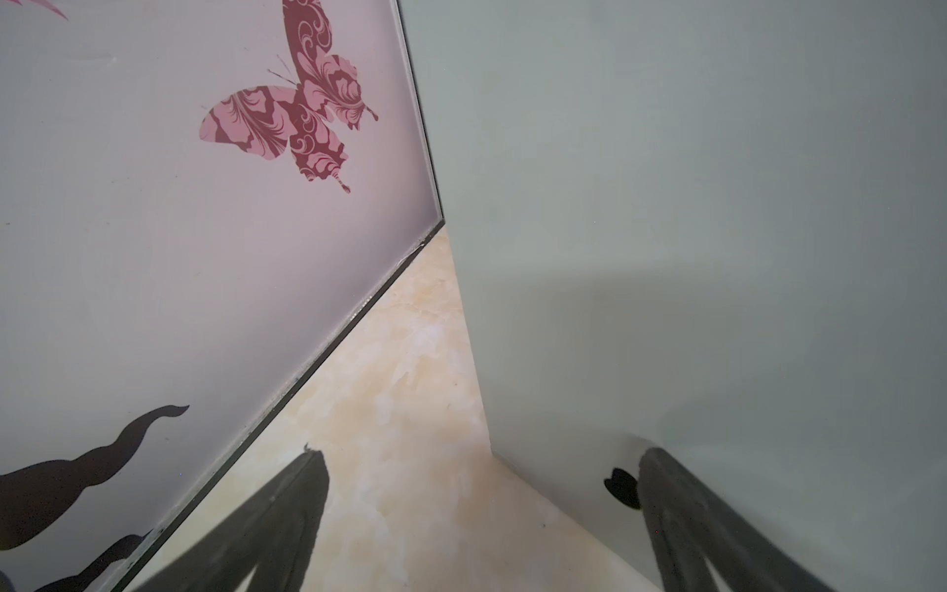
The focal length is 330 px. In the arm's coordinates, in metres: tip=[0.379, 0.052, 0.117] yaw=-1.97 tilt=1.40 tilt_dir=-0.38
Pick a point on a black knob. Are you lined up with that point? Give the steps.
Black knob: pixel (622, 486)
Where the gripper would land if it went straight down: (504, 589)
Error right in the image ≈ 0.050 m
Error up in the image ≈ 0.010 m
Image right, in the arm's axes = (cos(yaw), sin(yaw)) = (cos(-1.97), sin(-1.97)) = (-0.389, -0.921)
Image up, in the arm's axes = (-sin(yaw), cos(yaw)) = (0.921, -0.389)
Move = error right · image right + error up · image up = 0.050 · (-0.389, -0.921) + 0.010 · (0.921, -0.389) = (-0.010, -0.050) m
Target = tip + move = (0.379, 0.052) + (-0.010, -0.050) = (0.369, 0.002) m
Distance to move = √((-0.010)² + (-0.050)²) = 0.051 m
Lined up (within 0.02 m)? 0.051 ≥ 0.02, so no
